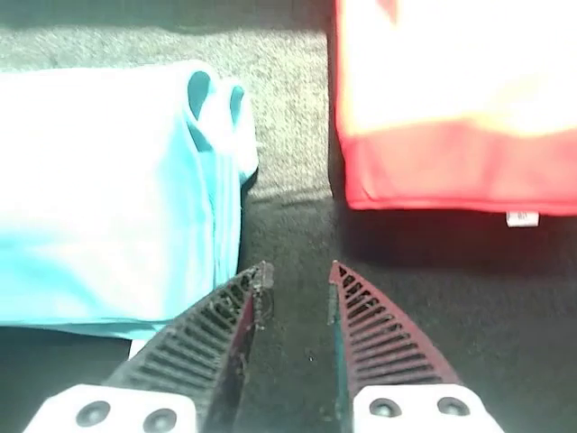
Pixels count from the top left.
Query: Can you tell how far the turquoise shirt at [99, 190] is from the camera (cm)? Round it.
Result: 20 centimetres
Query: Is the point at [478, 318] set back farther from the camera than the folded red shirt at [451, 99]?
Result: Yes
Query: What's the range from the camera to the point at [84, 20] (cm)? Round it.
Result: 24 centimetres
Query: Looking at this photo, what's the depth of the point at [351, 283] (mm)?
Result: 127 millimetres
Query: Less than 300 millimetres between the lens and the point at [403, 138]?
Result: Yes
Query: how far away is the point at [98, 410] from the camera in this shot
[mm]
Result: 75 millimetres
